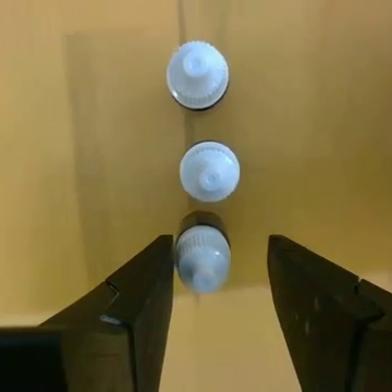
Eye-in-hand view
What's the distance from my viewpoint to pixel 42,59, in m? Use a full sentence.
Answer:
Along the camera's viewing axis, pixel 42,59 is 0.134 m out.
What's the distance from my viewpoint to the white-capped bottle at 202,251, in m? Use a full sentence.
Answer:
Along the camera's viewing axis, the white-capped bottle at 202,251 is 0.101 m out.
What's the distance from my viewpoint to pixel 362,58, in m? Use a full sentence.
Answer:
Along the camera's viewing axis, pixel 362,58 is 0.132 m out.
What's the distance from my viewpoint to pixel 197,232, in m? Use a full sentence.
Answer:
Along the camera's viewing axis, pixel 197,232 is 0.107 m out.
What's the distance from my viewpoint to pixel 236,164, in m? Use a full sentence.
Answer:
Along the camera's viewing axis, pixel 236,164 is 0.102 m out.
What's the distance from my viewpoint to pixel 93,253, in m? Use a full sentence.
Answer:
Along the camera's viewing axis, pixel 93,253 is 0.145 m out.
